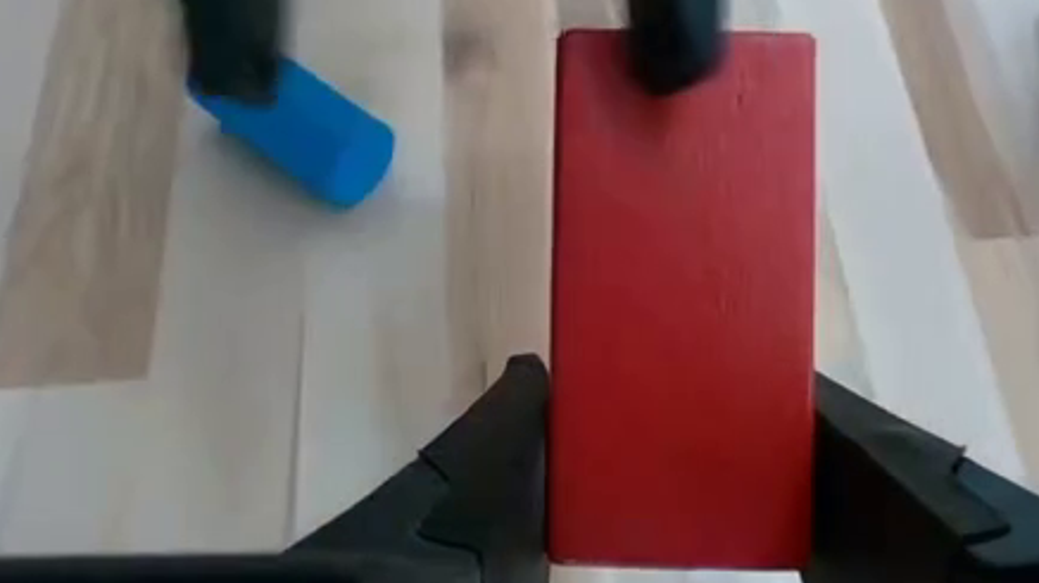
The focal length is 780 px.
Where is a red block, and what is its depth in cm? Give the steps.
Pixel: (681, 446)
Opposite edges: (678, 567), (684, 91)
Apparent span = √((684 - 678)² + (567 - 91)²) = 476 px
Physical span ≈ 5.3 cm
Depth = focal length × physical span / apparent span = 780 × 5.3 / 476 = 8.7 cm
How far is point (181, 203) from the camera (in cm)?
24.9
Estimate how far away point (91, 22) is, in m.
0.27
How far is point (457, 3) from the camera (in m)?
0.29
